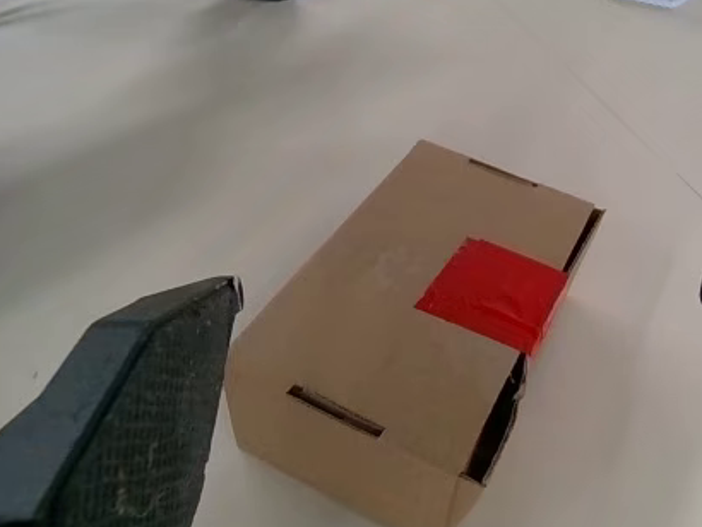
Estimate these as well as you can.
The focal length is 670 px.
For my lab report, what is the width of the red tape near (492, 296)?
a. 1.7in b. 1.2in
a
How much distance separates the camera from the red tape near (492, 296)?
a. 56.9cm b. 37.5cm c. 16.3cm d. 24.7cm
d
